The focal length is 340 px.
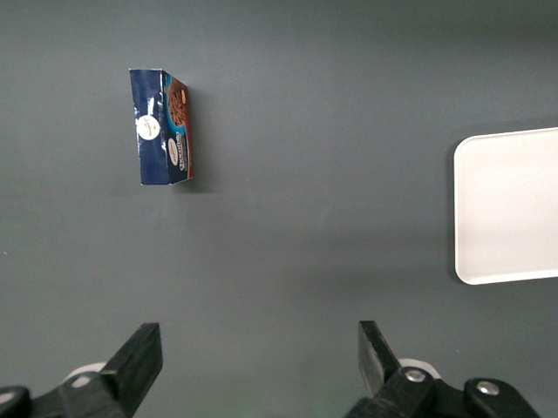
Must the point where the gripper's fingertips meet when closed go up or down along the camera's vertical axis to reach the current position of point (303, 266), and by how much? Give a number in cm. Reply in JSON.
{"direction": "down", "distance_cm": 4.2}

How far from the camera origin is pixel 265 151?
575 mm

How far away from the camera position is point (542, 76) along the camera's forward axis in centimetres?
54.4

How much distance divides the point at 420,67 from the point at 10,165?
0.71 m

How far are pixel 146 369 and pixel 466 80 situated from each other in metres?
0.61

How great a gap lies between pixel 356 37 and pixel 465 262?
433 mm

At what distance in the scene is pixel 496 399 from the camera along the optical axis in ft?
0.29

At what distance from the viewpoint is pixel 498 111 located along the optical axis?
1.826 feet

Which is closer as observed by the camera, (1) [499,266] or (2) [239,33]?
(2) [239,33]

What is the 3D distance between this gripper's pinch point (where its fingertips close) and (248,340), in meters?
0.52

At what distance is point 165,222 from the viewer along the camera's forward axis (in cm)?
60.0

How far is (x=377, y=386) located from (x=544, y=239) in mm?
649

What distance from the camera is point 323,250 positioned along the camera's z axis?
1.988 feet

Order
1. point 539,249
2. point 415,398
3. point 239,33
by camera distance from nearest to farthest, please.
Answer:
point 415,398 → point 239,33 → point 539,249

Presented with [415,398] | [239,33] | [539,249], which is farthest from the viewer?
[539,249]

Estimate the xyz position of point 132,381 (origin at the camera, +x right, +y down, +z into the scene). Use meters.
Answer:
(-0.054, 0.060, 0.120)

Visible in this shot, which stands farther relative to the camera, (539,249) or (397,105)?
(539,249)

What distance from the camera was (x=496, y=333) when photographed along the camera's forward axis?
63.2cm

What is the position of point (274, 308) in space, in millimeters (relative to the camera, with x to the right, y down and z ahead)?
(-14, 177, 628)

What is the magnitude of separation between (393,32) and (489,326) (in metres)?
0.55

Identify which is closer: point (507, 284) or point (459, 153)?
point (459, 153)

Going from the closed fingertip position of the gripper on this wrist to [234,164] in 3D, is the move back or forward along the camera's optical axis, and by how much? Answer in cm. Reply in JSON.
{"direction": "forward", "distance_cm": 41.7}

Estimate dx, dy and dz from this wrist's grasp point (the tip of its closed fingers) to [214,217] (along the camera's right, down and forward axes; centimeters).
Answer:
(-10.7, -4.6, 43.4)

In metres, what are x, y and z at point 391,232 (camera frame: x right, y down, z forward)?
(0.195, 0.033, 0.598)

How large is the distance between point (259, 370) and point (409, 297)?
12.52 inches

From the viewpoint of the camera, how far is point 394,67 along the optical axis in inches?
21.45

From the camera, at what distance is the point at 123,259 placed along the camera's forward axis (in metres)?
0.61
